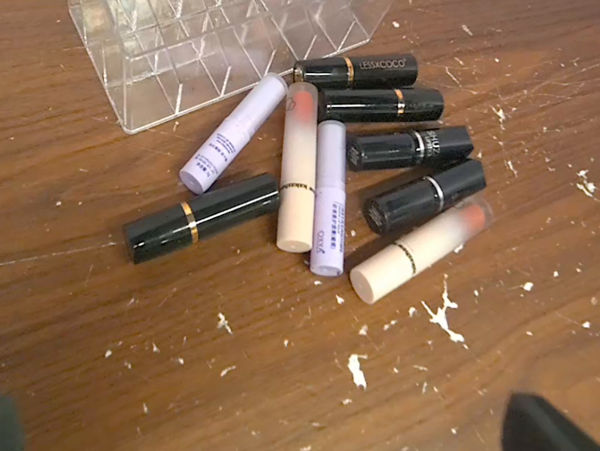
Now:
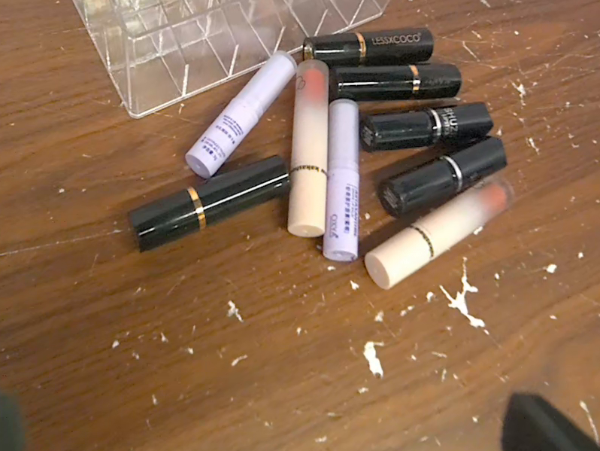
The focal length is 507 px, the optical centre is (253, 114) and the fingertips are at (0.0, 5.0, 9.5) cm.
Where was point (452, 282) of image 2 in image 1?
[434, 297]
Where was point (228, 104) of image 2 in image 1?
[221, 123]
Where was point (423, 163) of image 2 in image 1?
[407, 182]
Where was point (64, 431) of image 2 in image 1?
[56, 437]
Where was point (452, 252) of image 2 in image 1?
[433, 269]
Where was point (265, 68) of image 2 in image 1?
[256, 89]
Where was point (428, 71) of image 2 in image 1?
[413, 95]
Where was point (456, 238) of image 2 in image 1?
[437, 255]
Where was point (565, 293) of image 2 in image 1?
[540, 310]
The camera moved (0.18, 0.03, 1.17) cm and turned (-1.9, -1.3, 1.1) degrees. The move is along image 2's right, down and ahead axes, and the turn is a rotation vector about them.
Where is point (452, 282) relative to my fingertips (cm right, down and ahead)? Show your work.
Match in image 1: (434, 297)
Lens distortion: small
Without the rotation = (434, 297) rotated by (1.9, 1.3, -1.1) degrees = (448, 276)
Disparity in y = 276 − 282 = -6 px, too small to triangulate
Estimated depth ≈ 26.8 cm
Right of the camera ≈ 10.5 cm
Down from the camera ≈ 8.2 cm
From the fingertips = (right, down, depth) − fingertips = (10.5, 8.2, 26.8) − (0.0, 5.0, 9.5) = (10.5, 3.2, 17.3) cm
Between the fingers? no
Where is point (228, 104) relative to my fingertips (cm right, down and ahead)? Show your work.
Match in image 1: (221, 123)
Lens distortion: small
Without the rotation = (221, 123) rotated by (1.9, 1.3, -1.1) degrees = (233, 107)
Disparity in x = 233 − 228 = 5 px, too small to triangulate
Estimated depth ≈ 27.3 cm
Right of the camera = (x − centre x) × depth ÷ focal length = (228 − 253) × 27.3 ÷ 507 = -1.3 cm
Down from the camera = (y − centre y) × depth ÷ focal length = (104 − 114) × 27.3 ÷ 507 = -0.5 cm
From the fingertips = (right, down, depth) − fingertips = (-1.3, -0.5, 27.3) − (0.0, 5.0, 9.5) = (-1.3, -5.5, 17.8) cm
Between the fingers? no
